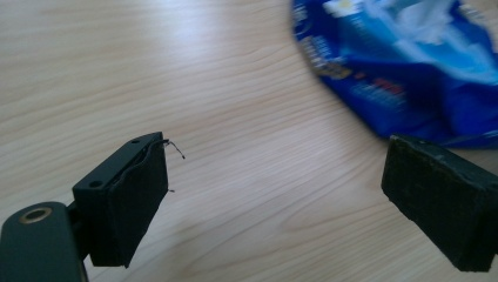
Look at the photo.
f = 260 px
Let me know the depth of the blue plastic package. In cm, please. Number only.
14.0

